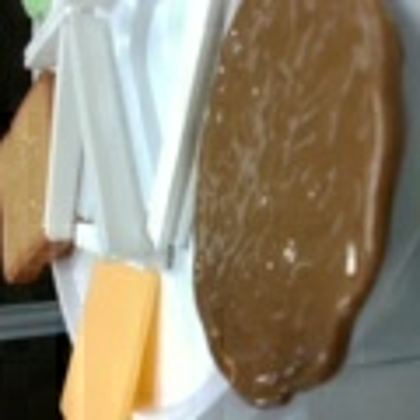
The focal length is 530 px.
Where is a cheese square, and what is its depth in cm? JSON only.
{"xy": [110, 341], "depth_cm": 17.1}
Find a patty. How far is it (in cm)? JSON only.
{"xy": [299, 201], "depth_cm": 7.1}
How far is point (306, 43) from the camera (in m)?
0.074
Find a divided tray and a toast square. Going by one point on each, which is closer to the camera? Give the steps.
Divided tray: pixel (180, 131), depth ≈ 11.7 cm
Toast square: pixel (22, 187), depth ≈ 25.9 cm
Compare the depths: 11.7 < 25.9
Closer to the camera: divided tray
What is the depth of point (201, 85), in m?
0.113
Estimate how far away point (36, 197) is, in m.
0.243
